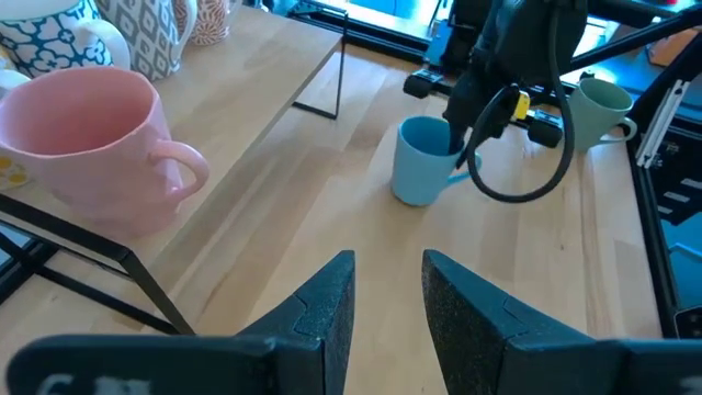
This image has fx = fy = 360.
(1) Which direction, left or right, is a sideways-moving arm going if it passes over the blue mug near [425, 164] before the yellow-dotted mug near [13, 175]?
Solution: Left.
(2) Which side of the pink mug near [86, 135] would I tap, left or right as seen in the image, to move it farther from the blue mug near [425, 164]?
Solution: Right.
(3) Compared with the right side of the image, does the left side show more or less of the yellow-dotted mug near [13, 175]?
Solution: More.
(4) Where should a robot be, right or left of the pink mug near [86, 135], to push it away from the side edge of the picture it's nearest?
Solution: Left.
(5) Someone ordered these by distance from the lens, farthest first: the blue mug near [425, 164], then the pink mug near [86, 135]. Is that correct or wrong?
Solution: Correct.
